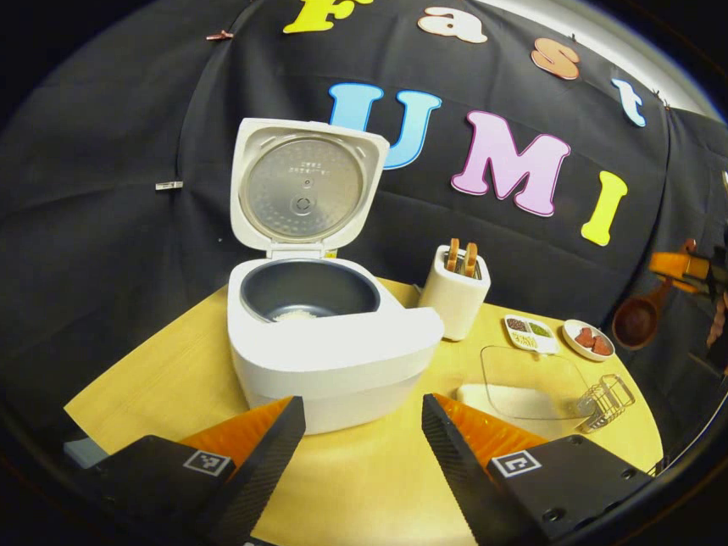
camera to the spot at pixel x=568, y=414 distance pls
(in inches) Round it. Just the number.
13
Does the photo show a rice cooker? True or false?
True
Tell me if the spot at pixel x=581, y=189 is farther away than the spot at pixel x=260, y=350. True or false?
True
